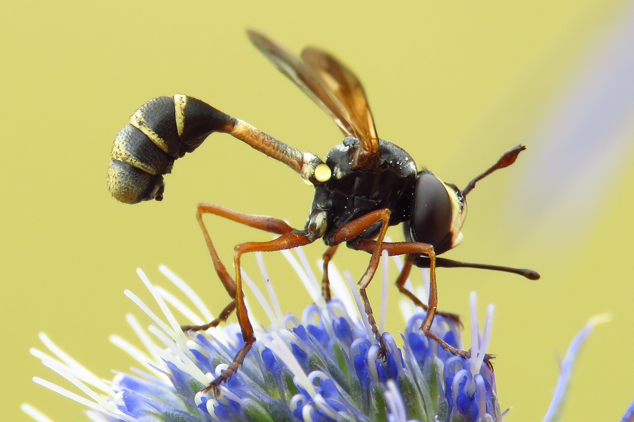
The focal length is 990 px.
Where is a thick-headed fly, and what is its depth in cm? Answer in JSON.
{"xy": [339, 185], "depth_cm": 2.8}
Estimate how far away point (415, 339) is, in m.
0.027
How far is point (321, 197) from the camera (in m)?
0.028
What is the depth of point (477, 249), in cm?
3.5
